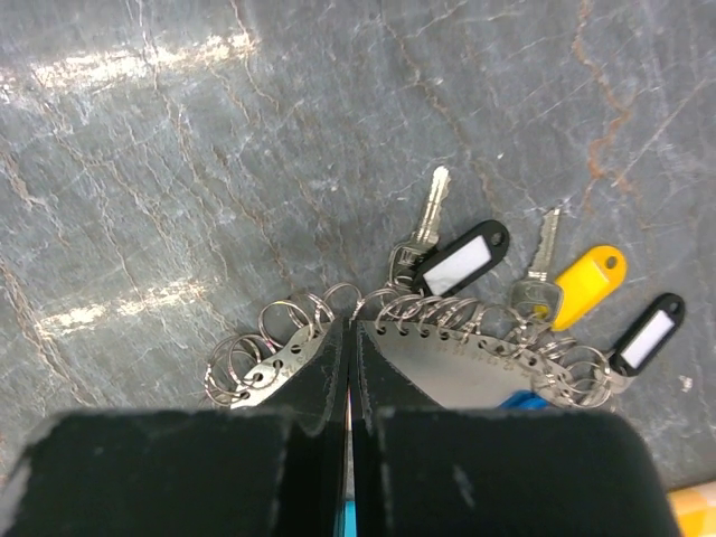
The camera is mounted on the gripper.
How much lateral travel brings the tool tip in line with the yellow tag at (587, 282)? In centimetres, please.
10.8 to the right
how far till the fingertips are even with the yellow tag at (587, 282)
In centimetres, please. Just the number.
4.2
